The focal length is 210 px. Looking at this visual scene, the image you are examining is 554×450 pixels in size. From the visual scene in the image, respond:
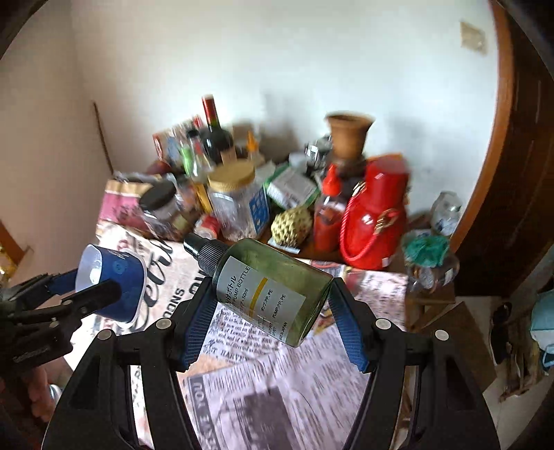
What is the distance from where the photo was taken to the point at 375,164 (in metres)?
0.253

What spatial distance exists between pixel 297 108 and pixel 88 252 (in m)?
0.557

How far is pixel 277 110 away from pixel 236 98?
0.127m

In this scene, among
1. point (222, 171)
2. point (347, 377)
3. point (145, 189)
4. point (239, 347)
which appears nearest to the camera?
point (347, 377)

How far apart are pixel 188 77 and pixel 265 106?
26.3cm

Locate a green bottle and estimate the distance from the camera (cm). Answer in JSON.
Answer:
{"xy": [274, 294], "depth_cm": 9.3}

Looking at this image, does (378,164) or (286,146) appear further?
(286,146)

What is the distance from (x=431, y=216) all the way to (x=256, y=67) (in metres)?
0.702

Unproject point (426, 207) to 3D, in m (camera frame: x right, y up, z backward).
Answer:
(0.525, 0.071, -0.578)

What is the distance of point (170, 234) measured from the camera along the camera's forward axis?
1.427 feet

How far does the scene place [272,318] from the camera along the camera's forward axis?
9.2cm

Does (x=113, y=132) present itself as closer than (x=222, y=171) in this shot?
No

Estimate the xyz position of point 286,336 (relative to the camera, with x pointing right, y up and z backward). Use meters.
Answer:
(0.007, -0.051, -0.091)

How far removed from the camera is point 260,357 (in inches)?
10.89

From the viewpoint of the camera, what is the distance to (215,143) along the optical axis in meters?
0.442

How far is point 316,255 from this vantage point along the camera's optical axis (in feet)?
1.316

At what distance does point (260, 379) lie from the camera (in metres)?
0.251

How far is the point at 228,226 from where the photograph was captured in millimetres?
443
